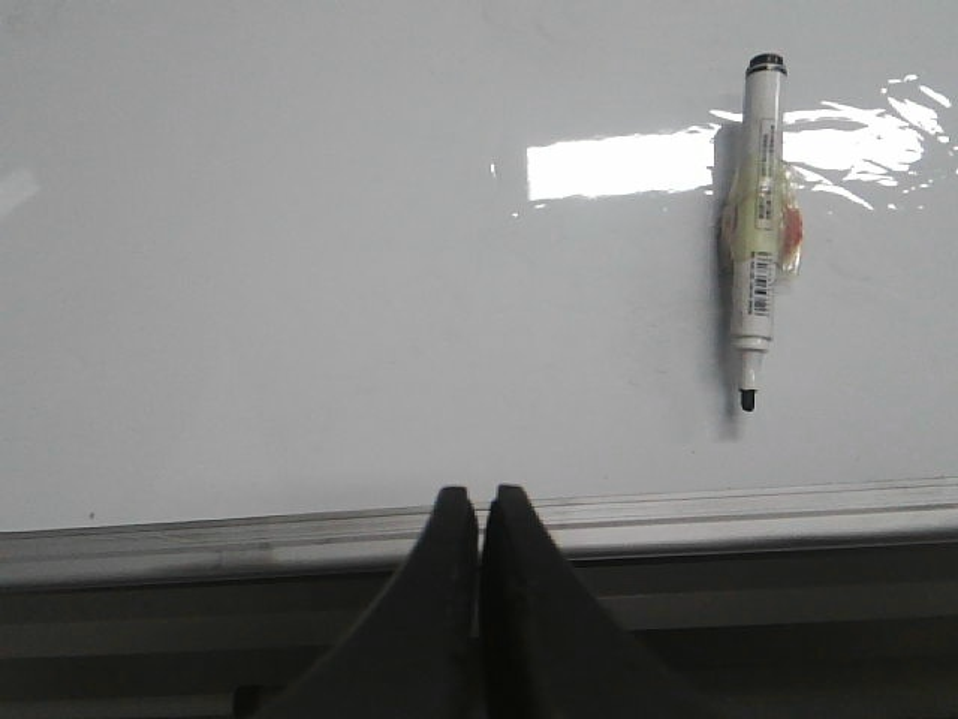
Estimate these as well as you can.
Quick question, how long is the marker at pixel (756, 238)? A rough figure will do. 0.14 metres.
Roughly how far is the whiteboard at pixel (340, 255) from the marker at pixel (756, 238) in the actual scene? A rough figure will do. 0.16 metres.
